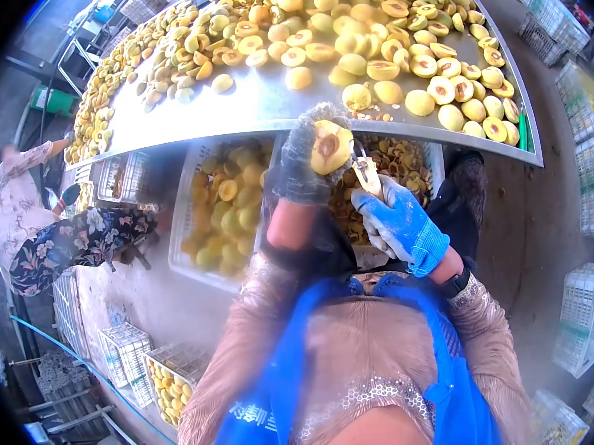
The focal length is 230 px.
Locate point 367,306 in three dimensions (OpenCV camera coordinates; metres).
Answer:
(0.097, 0.117, 0.290)

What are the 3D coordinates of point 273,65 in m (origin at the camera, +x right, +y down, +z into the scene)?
(-0.068, -0.407, 0.490)

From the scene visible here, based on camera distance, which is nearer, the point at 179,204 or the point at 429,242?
the point at 429,242

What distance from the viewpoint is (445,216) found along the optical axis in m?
0.415

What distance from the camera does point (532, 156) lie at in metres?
0.268

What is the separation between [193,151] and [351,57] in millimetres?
575

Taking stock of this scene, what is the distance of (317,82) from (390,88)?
0.560 ft

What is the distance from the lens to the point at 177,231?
2.412 ft

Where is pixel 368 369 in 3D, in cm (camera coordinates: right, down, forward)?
(7.3, 15.4, 19.3)

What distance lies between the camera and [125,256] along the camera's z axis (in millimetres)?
1244

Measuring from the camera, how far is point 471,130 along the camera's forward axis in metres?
0.350

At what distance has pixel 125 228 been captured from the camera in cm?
78.9

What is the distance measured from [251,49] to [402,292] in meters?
0.700

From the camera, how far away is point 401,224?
0.754 feet

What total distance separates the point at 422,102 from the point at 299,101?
0.280 m

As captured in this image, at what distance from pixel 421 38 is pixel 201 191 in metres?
0.843

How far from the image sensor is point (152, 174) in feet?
3.368

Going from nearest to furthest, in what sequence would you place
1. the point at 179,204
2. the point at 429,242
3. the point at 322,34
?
the point at 429,242, the point at 322,34, the point at 179,204

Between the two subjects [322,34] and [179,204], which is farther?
[179,204]

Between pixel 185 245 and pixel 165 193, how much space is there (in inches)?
19.62

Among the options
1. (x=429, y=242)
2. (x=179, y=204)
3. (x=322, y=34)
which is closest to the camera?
(x=429, y=242)

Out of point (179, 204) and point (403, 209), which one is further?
point (179, 204)

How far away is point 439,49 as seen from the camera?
349 mm
